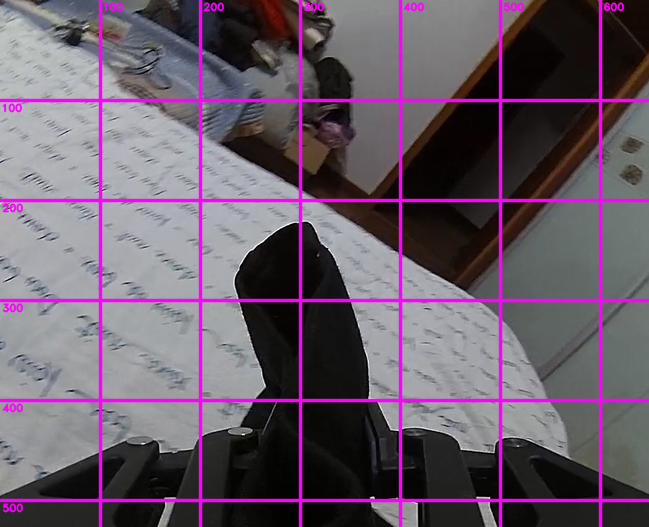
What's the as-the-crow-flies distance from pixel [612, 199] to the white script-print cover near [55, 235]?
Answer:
1.58 metres
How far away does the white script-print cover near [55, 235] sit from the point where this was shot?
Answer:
0.38 metres
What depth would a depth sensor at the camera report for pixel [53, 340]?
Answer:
0.30 metres
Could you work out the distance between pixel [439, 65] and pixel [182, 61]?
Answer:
1.90 metres
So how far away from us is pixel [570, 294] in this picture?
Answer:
1.28 metres
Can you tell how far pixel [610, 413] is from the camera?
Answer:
0.87 metres
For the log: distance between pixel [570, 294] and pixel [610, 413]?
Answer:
0.49 metres
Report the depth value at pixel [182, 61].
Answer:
1.22 metres
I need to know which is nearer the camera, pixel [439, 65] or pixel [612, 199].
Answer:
pixel [612, 199]
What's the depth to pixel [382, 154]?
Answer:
2.92 metres
